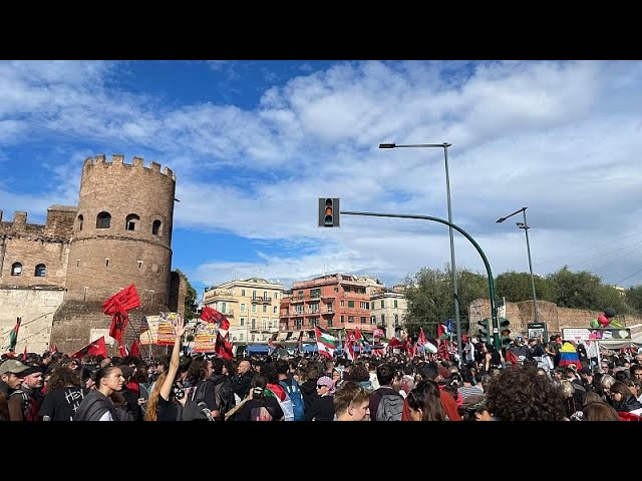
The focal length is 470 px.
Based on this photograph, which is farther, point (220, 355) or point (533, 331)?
point (533, 331)

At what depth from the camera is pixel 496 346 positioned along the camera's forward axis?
1265 centimetres

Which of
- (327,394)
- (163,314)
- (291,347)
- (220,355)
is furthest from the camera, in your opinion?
(291,347)

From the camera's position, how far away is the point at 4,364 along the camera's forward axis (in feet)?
17.4

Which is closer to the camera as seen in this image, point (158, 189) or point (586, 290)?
point (158, 189)

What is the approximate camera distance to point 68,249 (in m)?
35.3

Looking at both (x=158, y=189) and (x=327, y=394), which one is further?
(x=158, y=189)

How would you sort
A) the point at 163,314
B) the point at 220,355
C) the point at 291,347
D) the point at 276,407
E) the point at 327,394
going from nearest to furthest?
1. the point at 276,407
2. the point at 327,394
3. the point at 220,355
4. the point at 163,314
5. the point at 291,347

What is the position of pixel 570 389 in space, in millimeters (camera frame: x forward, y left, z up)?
(5672, -2997, -1791)

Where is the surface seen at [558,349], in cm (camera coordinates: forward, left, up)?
(1745, -878, -403)

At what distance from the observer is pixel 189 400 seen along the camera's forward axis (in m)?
5.32

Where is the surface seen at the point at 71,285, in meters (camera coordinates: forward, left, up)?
(32.56, 17.21, -3.08)

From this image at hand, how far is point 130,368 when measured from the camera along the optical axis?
299 inches

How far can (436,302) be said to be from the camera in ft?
187

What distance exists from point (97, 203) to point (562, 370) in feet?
106

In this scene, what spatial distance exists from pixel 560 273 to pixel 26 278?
216 ft

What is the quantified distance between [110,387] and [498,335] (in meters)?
10.9

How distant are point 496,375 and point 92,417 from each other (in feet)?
9.76

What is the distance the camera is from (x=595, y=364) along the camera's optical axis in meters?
14.0

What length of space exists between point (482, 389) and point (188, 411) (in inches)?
170

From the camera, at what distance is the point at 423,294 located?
58062 millimetres

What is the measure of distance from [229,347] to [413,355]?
904 centimetres

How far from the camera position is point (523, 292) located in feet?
215
